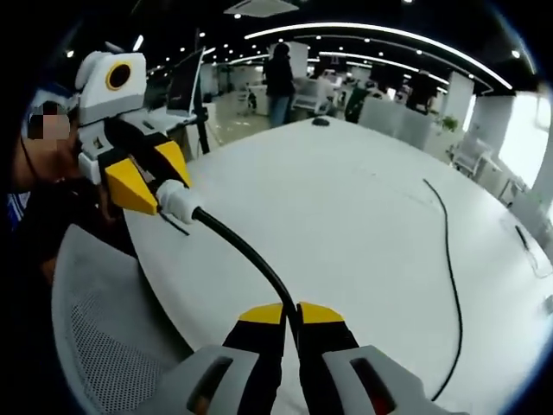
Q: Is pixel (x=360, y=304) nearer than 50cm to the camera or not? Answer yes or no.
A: Yes
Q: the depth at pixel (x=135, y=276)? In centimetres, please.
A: ~23.7cm
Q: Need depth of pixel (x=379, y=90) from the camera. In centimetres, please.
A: ~196.1cm
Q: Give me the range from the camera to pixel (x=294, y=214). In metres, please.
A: ~0.369m
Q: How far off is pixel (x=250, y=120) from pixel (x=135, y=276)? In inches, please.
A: ~149.8in
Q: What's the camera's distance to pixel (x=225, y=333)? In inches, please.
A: ~7.7in
